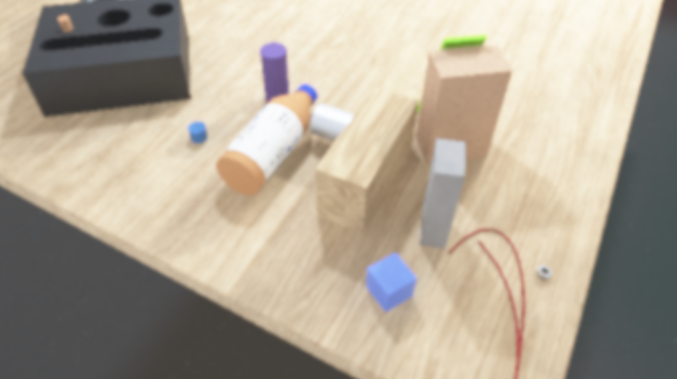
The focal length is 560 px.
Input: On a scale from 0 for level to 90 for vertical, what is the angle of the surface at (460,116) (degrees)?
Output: 90
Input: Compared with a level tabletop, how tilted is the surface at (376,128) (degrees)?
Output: 0
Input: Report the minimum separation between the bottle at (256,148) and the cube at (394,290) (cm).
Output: 16.5
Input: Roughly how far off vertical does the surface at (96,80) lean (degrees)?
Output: 0
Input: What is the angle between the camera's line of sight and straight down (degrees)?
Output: 40
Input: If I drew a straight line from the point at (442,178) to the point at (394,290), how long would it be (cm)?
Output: 12.0
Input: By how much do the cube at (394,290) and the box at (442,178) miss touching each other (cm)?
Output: 4.6
